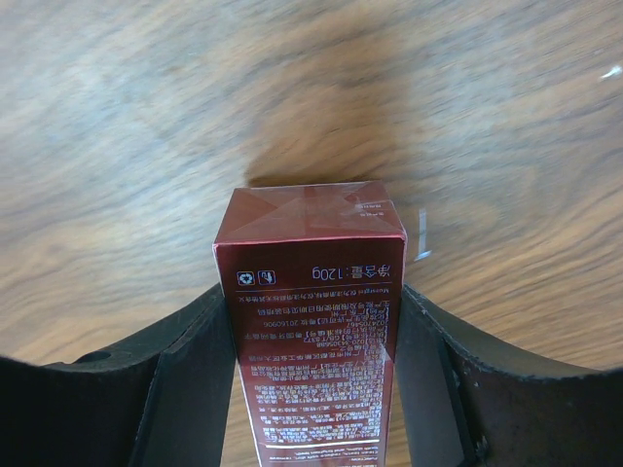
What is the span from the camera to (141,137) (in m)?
0.141

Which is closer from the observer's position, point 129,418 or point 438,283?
point 129,418

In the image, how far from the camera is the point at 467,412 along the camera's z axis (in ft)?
0.216

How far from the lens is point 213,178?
14.8 centimetres

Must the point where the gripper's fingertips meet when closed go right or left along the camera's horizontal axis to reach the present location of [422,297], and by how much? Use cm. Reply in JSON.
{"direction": "right", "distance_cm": 3.3}

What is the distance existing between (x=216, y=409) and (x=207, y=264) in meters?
0.076

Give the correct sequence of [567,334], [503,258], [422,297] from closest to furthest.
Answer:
[422,297] < [503,258] < [567,334]

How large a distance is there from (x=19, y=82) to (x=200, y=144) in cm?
6.4

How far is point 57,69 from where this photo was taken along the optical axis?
0.425ft

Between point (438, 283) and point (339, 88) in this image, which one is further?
point (438, 283)

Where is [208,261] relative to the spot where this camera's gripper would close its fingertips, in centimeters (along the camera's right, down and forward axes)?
(-4.7, -0.8, 1.9)

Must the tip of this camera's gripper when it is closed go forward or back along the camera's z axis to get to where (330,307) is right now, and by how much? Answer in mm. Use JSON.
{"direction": "back", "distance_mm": 27}

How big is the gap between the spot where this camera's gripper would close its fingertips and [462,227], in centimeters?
6.4

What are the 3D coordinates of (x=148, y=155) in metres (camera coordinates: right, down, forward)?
(-0.065, -0.032, 0.144)

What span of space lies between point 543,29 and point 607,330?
0.143 m

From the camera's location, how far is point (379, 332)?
12.8 centimetres

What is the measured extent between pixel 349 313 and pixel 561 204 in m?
0.096

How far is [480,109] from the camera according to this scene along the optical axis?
0.430 feet

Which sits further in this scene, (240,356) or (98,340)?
(98,340)

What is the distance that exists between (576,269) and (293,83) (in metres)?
0.141

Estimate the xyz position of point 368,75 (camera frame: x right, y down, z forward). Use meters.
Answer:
(0.016, -0.055, 0.127)

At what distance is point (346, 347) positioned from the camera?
5.14 inches

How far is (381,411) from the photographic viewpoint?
149mm

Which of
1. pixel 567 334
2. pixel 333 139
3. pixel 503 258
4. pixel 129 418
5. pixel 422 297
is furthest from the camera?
pixel 567 334

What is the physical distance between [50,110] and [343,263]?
120 mm

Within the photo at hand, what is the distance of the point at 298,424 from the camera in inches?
5.97

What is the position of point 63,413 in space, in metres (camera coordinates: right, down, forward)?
(-0.034, 0.023, 0.050)
